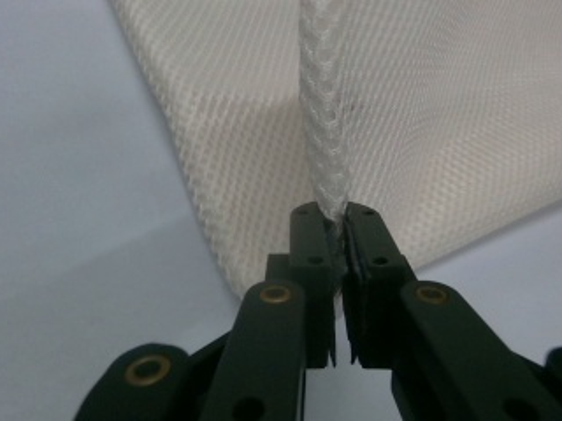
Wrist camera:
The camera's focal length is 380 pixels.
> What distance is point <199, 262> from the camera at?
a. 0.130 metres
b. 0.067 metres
a.
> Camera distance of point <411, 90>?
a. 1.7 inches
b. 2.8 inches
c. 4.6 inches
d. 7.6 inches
d.
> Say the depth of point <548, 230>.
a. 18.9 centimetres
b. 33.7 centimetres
a.
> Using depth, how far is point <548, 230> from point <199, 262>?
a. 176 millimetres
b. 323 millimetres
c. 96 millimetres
a.
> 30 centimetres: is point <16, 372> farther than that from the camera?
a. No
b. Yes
a.
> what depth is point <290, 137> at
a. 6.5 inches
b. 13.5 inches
a.
